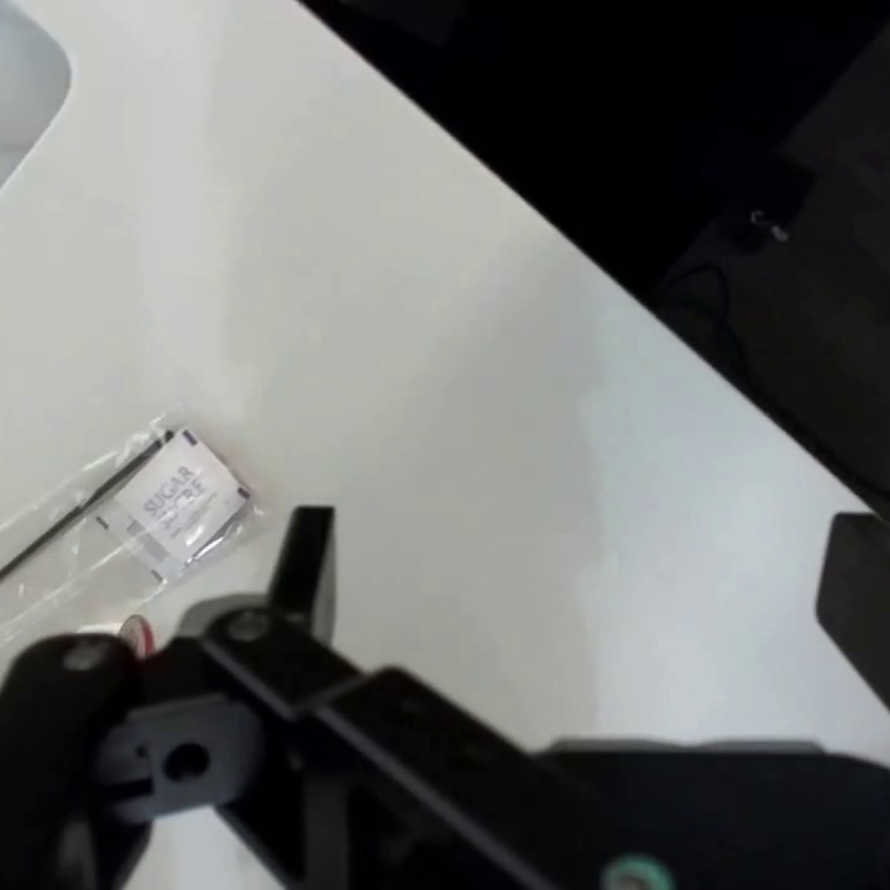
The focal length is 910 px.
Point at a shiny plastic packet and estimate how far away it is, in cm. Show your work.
Position in the image: (150, 511)
Edges: (42, 497), (124, 619)
Size in pixels = √((124 - 42)² + (619 - 497)²) = 147 px
True size ≈ 7.0 cm
Depth = focal length · true size / size in pixels = 910 · 7.0 / 147 = 43.3 cm
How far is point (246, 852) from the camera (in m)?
0.453
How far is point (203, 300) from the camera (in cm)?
41.1
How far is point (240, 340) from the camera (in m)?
0.413
